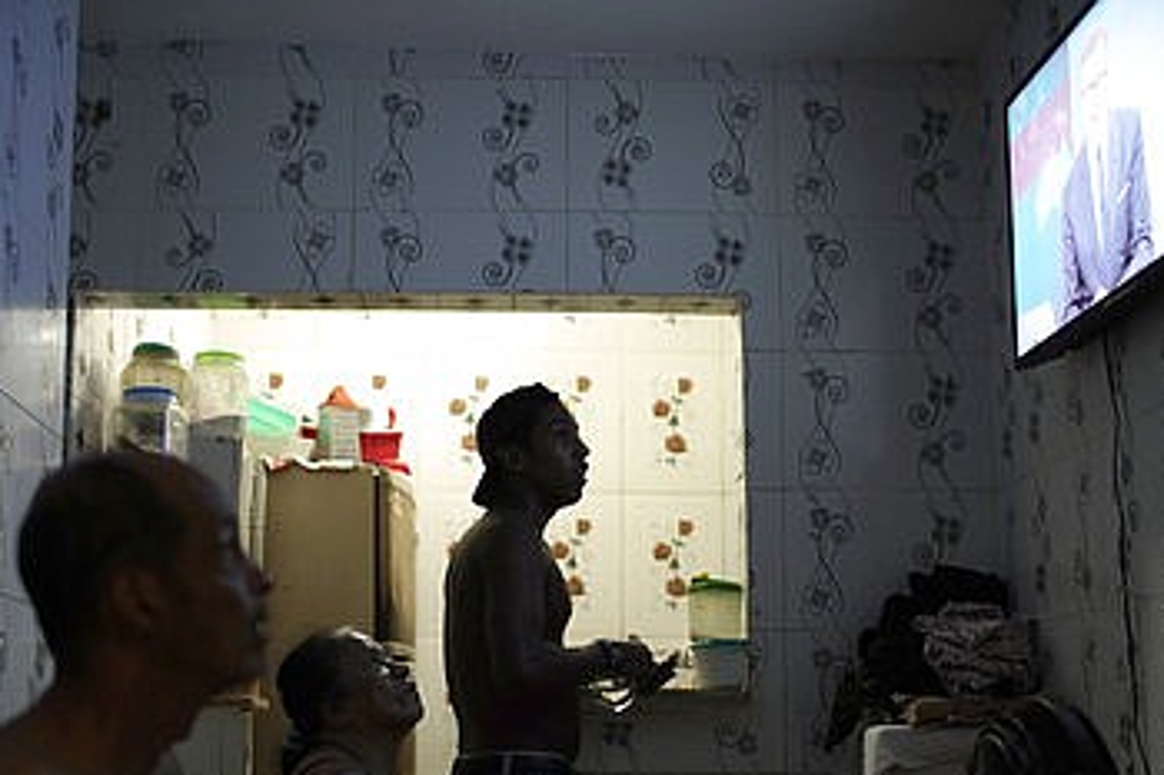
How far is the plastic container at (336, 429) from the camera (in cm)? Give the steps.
Endpoints: (344, 386), (336, 463)
True size ≈ 21.4 cm
Size in pixels = sqrt((344 - 336)^2 + (463 - 386)^2) = 77 px
Focal length ≈ 1590 px
Depth = focal length * true size / size in pixels = 1590 * 21.4 / 77 = 441.9 cm
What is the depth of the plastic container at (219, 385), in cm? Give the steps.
Endpoints: (218, 349), (218, 419)
True size ≈ 18.8 cm
Size in pixels = 419 - 349 = 70 px
Depth = focal length * true size / size in pixels = 1590 * 18.8 / 70 = 427.0 cm
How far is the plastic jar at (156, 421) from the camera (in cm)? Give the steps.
Endpoints: (115, 427), (188, 427)
True size ≈ 16.9 cm
Size in pixels = 188 - 115 = 73 px
Depth = focal length * true size / size in pixels = 1590 * 16.9 / 73 = 368.1 cm
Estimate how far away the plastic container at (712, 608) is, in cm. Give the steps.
Endpoints: (711, 575), (711, 641)
True size ≈ 16.2 cm
Size in pixels = 641 - 575 = 66 px
Depth = focal length * true size / size in pixels = 1590 * 16.2 / 66 = 390.3 cm
